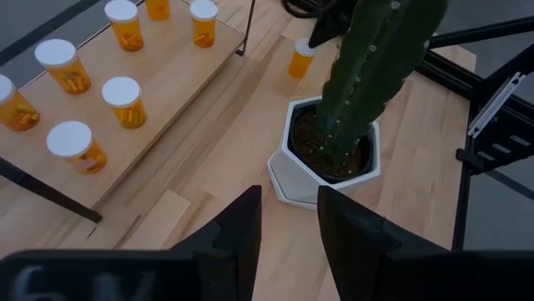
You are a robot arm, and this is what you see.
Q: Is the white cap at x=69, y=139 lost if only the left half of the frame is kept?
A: no
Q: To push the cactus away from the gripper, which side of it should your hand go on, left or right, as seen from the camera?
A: left
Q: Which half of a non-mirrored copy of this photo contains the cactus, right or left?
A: right
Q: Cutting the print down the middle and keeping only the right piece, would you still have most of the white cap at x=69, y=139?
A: no
